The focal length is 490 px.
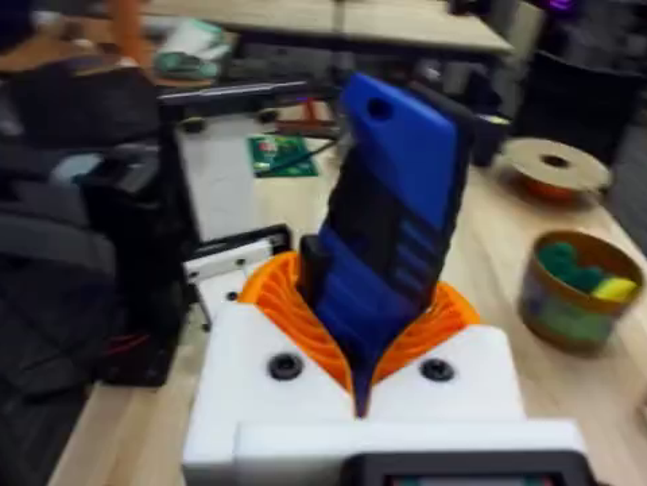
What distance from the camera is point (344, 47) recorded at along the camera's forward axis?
2.132m

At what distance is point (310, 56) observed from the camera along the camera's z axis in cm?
240.8

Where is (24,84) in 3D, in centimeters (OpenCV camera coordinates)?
(-64.7, -34.5, 109.6)

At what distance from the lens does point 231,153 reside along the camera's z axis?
417 mm

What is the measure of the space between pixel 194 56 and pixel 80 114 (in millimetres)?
667

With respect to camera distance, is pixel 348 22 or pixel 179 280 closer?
pixel 179 280

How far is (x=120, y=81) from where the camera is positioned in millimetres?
1152

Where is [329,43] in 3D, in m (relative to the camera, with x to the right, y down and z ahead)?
(0.027, -0.865, 2.131)

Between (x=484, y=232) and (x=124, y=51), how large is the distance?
1347 millimetres

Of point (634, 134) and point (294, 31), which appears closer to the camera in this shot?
point (294, 31)

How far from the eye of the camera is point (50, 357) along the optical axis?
1.651 metres

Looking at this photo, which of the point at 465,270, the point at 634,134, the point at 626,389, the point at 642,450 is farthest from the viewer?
the point at 634,134

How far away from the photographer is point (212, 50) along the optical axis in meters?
1.641

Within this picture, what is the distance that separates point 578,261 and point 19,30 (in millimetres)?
1916

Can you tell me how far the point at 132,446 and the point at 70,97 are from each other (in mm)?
838

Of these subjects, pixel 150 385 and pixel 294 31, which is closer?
pixel 150 385

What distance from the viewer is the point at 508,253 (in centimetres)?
77.7

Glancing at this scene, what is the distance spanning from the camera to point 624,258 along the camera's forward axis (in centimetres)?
62.6

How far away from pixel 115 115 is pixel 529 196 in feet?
2.737

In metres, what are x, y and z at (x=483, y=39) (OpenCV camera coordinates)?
(0.721, -0.918, 2.182)

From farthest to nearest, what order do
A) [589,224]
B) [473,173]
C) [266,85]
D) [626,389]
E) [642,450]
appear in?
[473,173] > [589,224] > [626,389] > [642,450] > [266,85]

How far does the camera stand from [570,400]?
21.86 inches

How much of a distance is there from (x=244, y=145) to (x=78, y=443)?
1.060ft
